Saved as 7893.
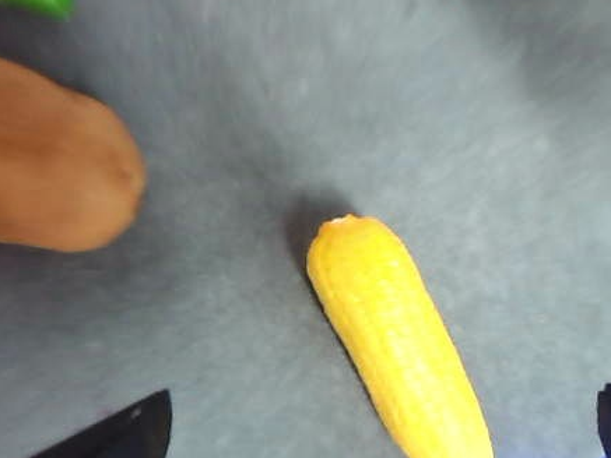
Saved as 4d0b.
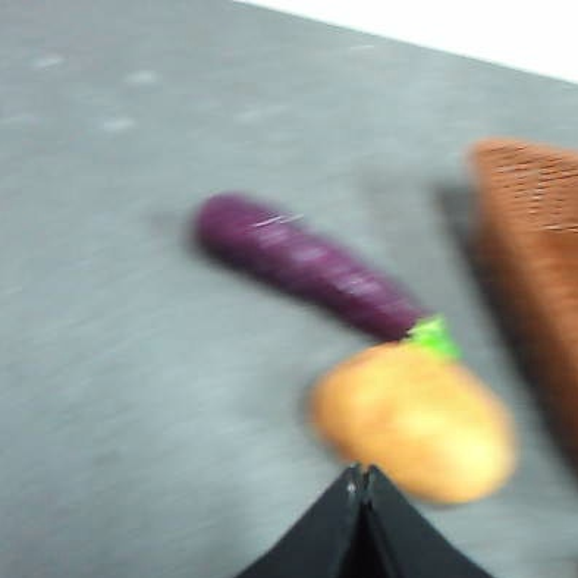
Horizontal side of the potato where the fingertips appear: left
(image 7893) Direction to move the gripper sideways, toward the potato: left.
